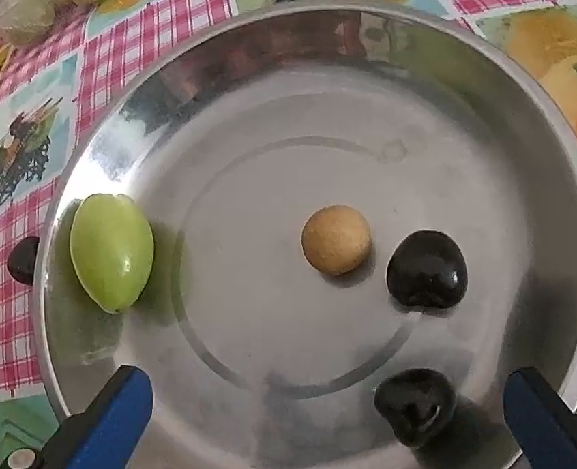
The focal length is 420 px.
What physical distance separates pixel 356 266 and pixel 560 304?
7.4 centimetres

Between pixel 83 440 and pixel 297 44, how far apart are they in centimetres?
18.4

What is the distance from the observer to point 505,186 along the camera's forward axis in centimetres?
14.8

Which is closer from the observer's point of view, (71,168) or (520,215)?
(520,215)

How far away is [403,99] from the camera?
177 mm

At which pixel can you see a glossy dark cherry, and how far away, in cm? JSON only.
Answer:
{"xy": [426, 270], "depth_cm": 13.2}

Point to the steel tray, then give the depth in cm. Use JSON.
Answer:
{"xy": [566, 150], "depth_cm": 12.0}

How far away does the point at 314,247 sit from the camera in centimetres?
14.9

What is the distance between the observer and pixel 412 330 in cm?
14.7

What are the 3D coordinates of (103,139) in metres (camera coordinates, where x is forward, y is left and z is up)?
(0.191, 0.093, 0.048)

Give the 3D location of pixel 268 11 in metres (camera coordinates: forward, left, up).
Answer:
(0.182, 0.012, 0.107)

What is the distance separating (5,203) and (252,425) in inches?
9.12

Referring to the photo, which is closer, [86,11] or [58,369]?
[58,369]

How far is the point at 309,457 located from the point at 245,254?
8.7cm

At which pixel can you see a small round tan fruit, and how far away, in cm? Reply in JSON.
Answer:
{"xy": [336, 239], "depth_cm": 14.5}

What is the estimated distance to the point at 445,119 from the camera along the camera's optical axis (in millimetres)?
167

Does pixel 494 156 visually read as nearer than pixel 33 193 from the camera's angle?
Yes

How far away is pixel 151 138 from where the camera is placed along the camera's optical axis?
0.666 ft

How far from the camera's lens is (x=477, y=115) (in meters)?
0.156

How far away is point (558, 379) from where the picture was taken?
0.100m
